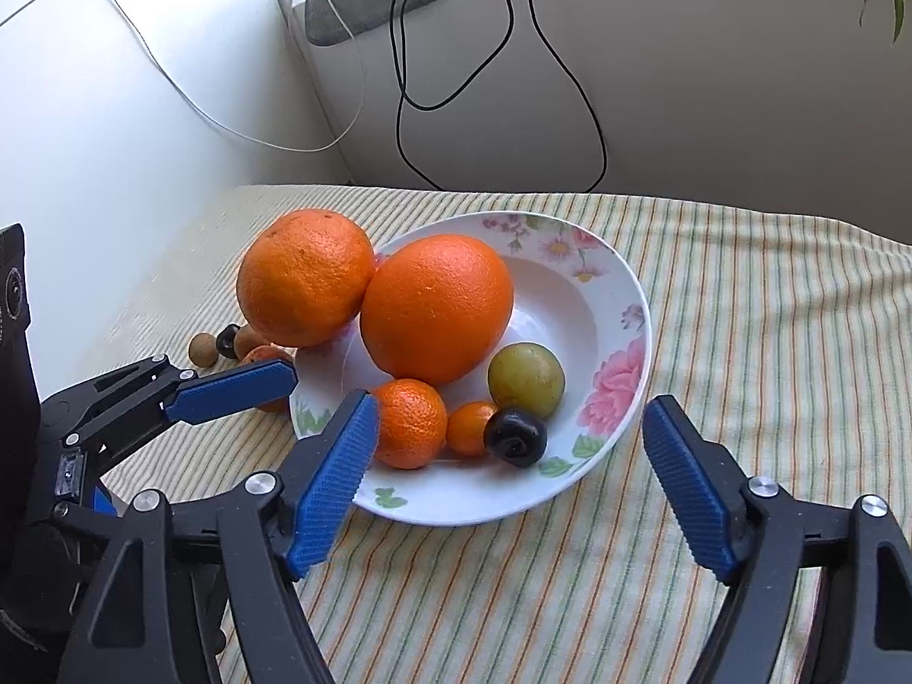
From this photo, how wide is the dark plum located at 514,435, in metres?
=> roughly 0.024 metres
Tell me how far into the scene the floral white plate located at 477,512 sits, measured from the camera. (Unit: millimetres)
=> roughly 139 millimetres
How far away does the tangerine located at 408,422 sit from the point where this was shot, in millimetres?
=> roughly 157 millimetres
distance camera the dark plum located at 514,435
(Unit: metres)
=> roughly 0.150 metres
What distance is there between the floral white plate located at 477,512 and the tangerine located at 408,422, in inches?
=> roughly 1.7 inches
